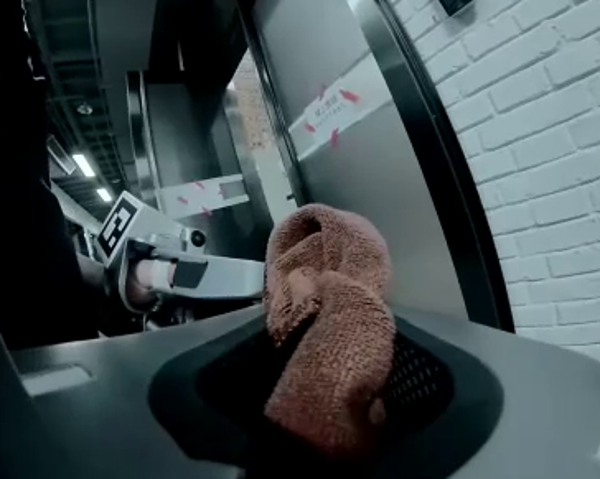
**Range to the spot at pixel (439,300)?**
about 34.1 inches

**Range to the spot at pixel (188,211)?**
about 80.1 inches

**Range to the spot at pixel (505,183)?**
about 16.4 inches

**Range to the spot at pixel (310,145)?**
about 48.9 inches

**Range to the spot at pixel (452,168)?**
about 18.4 inches

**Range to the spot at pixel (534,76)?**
about 11.1 inches

